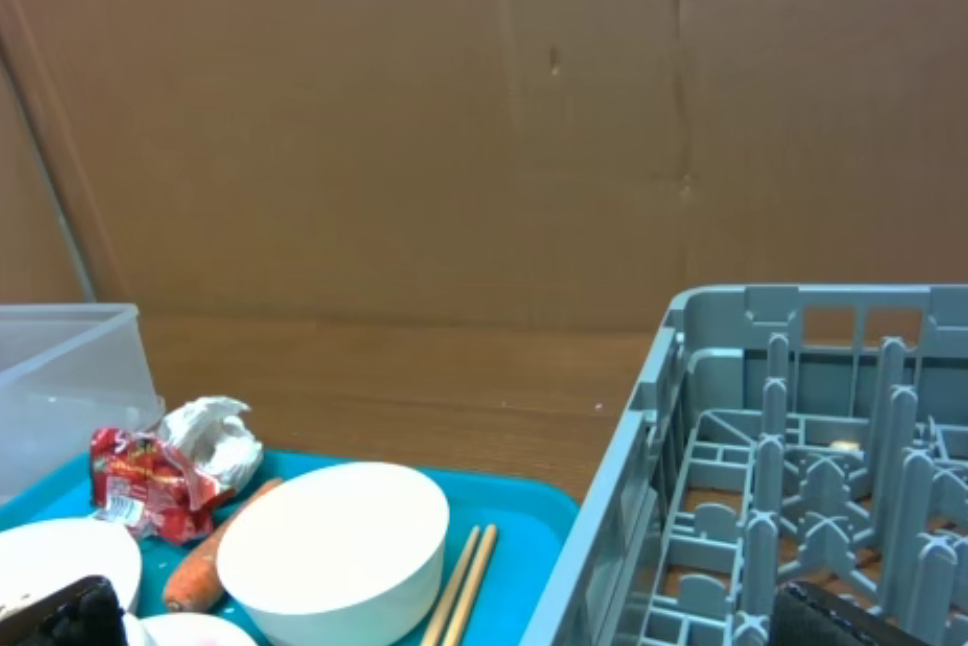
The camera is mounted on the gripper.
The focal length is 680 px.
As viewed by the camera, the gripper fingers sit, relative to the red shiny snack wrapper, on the right.
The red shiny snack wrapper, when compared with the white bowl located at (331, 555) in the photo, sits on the left.
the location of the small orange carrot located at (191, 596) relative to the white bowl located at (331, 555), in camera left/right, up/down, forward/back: 7.6 cm left, 2.6 cm down and 1.1 cm forward
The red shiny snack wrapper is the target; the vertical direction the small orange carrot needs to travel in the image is up.
